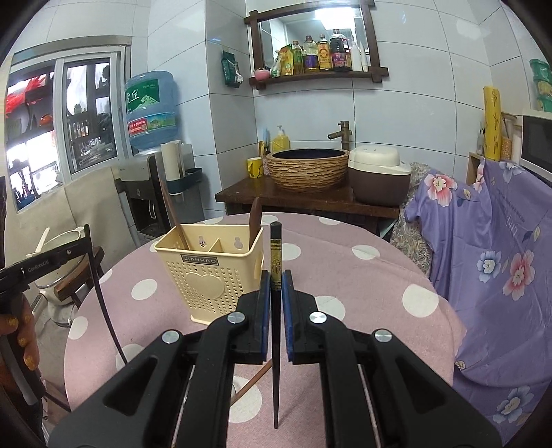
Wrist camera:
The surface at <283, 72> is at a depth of 92.8 cm.
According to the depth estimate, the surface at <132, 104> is 70.9 cm from the camera.
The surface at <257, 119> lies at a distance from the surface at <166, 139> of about 58.1 cm.
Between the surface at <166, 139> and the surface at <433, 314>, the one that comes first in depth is the surface at <433, 314>.
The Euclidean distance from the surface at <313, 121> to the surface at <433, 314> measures 109.7 cm.
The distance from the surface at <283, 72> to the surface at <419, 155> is 86.2 cm.
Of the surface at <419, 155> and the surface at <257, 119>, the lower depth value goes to the surface at <419, 155>.
